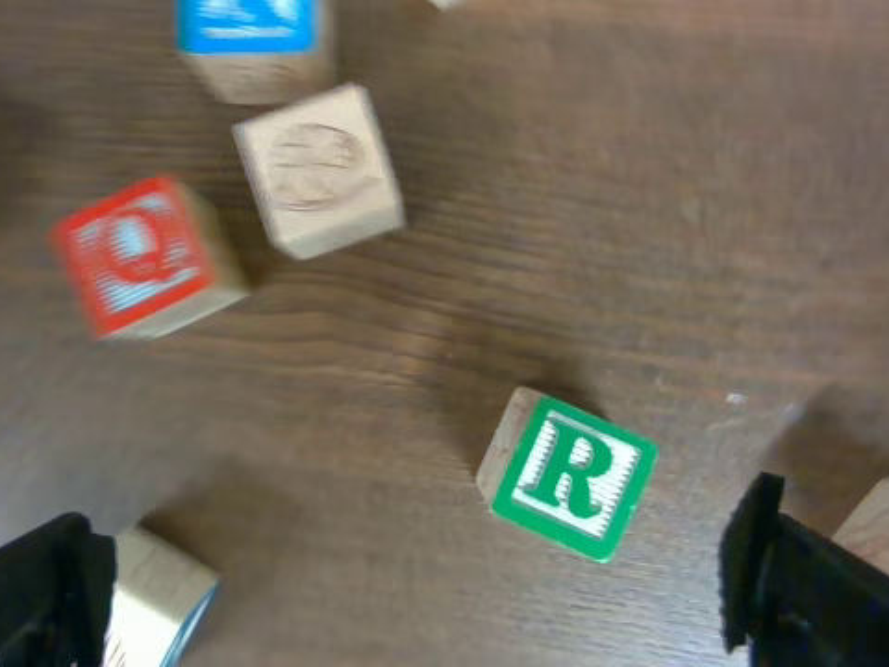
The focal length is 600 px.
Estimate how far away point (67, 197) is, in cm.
17.9
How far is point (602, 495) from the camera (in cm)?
14.0
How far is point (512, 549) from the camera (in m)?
0.17
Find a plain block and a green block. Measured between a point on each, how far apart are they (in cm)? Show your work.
Plain block: pixel (312, 145), depth ≈ 14.4 cm
Green block: pixel (563, 475), depth ≈ 14.0 cm
Gap across the image ≈ 9.8 cm
Depth gap = 14.4 - 14.0 = 0.4 cm
Distance = sqrt(gap across the image^2 + depth gap^2) = sqrt(9.8^2 + 0.4^2) = 9.8 cm
